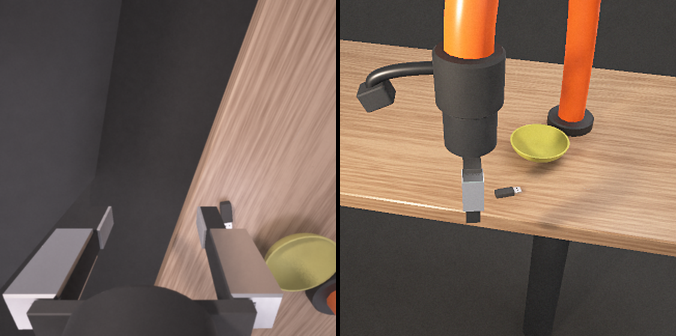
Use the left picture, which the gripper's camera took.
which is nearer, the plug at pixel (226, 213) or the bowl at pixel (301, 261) The plug.
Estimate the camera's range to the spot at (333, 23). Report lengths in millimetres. 179 millimetres.
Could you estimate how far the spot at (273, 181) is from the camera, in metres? 0.240 metres.
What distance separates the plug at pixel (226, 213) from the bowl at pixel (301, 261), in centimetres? 15.6 centimetres.
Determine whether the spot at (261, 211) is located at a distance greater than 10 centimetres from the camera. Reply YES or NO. YES.
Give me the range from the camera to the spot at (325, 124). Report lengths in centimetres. 21.4 centimetres.
